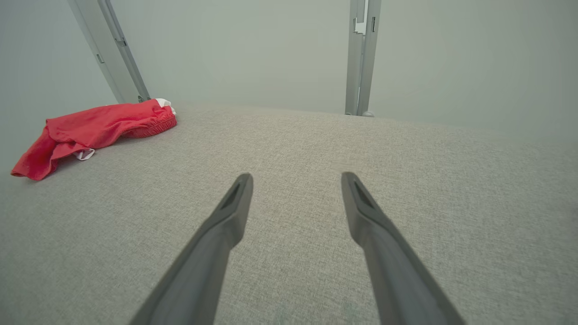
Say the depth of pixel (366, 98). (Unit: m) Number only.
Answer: 0.69
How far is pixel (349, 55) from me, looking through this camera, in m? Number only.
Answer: 0.64
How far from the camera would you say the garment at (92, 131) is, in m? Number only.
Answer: 0.39
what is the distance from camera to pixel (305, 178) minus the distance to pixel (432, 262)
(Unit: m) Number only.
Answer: 0.09
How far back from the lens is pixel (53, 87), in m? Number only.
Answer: 0.80
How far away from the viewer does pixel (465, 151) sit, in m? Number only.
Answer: 0.29
